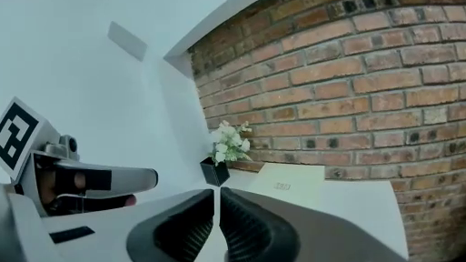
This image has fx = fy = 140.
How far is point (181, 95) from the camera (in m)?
0.716
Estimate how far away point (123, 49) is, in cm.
57.0
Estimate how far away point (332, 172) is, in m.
0.405
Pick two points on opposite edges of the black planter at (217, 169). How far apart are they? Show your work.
True size ≈ 11.4 cm
Endpoints: (203, 175), (226, 167)
Size in pixels = √((226 - 203)² + (175 - 167)²) = 24 px
